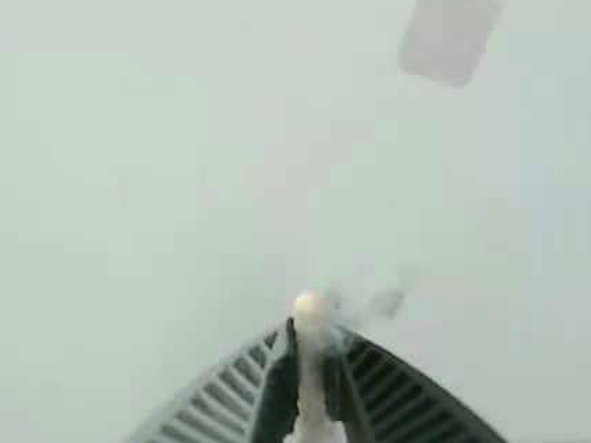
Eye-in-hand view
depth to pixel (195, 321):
45.9 centimeters.
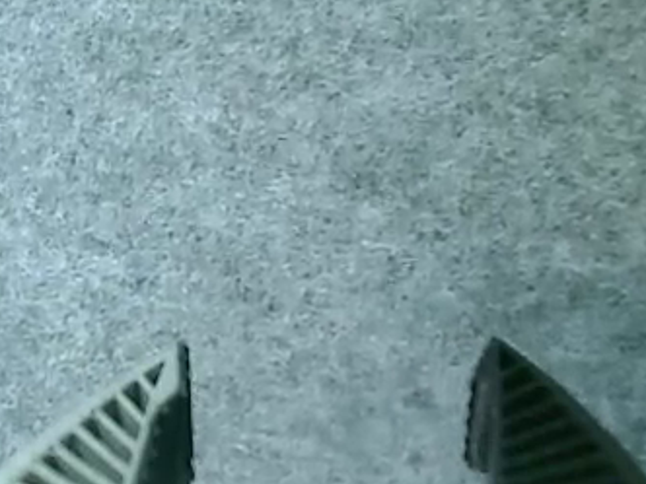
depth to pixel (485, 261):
18.8 centimeters.
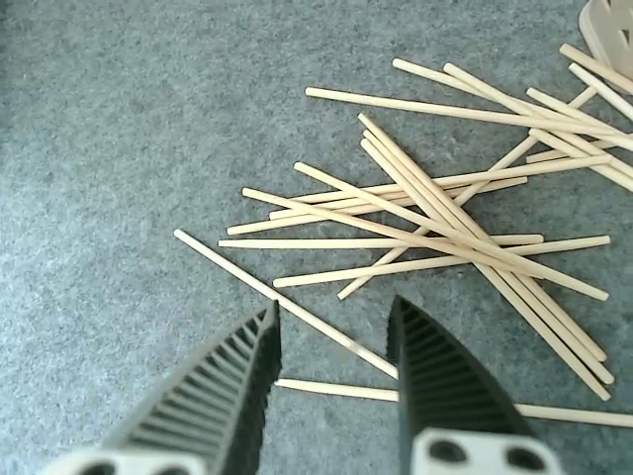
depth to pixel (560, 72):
27.9 centimeters.
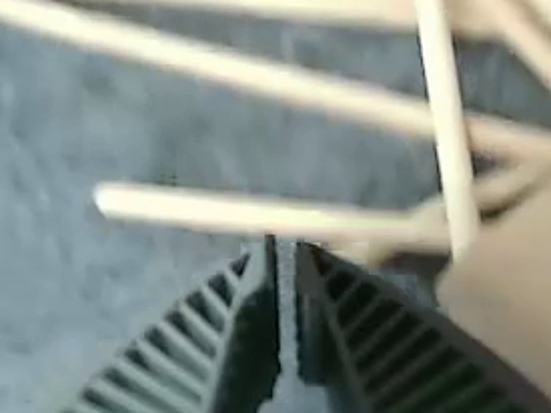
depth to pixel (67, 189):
18.5 centimeters.
